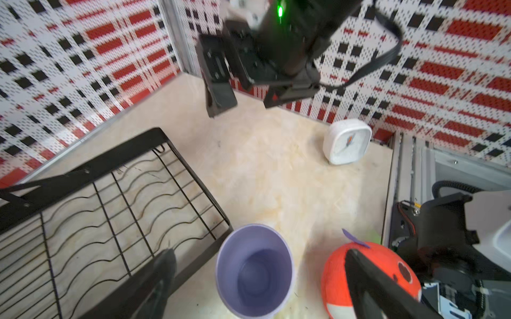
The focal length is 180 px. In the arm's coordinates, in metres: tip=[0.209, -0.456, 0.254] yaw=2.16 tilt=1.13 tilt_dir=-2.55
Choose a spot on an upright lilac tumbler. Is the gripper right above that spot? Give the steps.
Upright lilac tumbler: pixel (254, 273)
Going straight down, the gripper lands at: (258, 291)
Error right in the image ~ -0.005 m
Error up in the image ~ 0.023 m
Image right, in the arm's axes = (cos(yaw), sin(yaw)) = (cos(2.16), sin(2.16)) = (-0.556, 0.831)
Image up, in the arm's axes = (-sin(yaw), cos(yaw)) = (-0.831, -0.556)
Move = error right * image right + error up * image up = -0.005 * (-0.556, 0.831) + 0.023 * (-0.831, -0.556) = (-0.016, -0.017) m
Target = tip + move = (0.209, -0.456) + (-0.016, -0.017) = (0.193, -0.473) m
Length of the move = sqrt((-0.016)**2 + (-0.017)**2) = 0.023 m
Lined up (within 0.02 m)? 0.023 >= 0.02, so no
